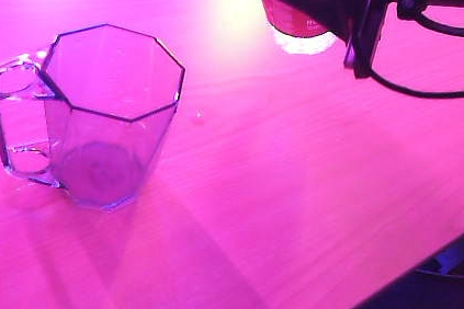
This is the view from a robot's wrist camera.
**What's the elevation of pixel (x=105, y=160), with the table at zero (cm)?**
5.8

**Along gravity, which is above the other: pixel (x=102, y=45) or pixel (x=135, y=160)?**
pixel (x=102, y=45)

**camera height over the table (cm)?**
30.2

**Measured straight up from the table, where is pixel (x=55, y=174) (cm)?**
2.4

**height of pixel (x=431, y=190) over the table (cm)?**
0.0

